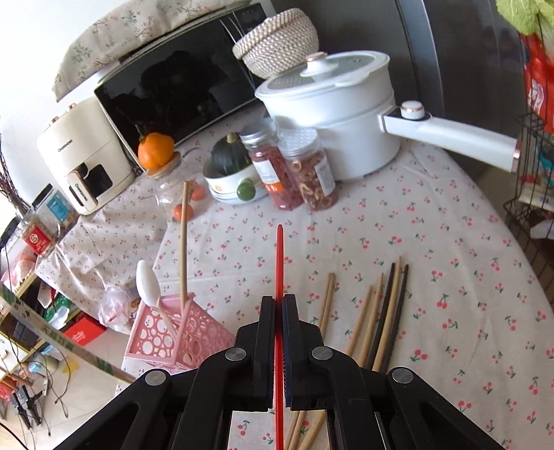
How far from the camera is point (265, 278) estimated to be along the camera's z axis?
34.7cm

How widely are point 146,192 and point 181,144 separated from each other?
166 millimetres

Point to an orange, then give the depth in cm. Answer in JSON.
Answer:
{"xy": [155, 148], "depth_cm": 43.2}

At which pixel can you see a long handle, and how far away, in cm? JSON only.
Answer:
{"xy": [462, 136], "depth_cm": 24.0}

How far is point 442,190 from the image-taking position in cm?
32.6

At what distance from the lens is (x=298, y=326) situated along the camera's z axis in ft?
0.288

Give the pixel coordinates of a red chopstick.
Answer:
(278, 256)

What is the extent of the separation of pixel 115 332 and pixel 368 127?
3.460 feet

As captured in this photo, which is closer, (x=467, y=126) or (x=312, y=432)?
(x=312, y=432)

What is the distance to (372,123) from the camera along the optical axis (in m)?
0.333

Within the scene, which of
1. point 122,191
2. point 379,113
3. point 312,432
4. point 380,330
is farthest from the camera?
point 122,191

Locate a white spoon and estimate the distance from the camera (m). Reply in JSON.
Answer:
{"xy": [147, 283], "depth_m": 0.244}

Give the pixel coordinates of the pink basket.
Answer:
[172, 332]

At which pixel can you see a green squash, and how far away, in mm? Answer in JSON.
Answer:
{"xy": [230, 172], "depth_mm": 459}

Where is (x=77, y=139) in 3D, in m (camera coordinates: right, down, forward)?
(-0.514, -0.239, 0.475)

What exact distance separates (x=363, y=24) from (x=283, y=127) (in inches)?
15.86

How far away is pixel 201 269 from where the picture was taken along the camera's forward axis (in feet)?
1.331

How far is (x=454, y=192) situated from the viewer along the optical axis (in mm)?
312

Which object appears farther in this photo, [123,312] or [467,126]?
[123,312]

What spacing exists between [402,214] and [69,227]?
2.731ft

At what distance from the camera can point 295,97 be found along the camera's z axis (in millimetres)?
315

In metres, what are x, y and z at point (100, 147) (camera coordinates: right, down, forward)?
(-0.469, -0.225, 0.529)

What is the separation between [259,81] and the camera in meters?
0.560
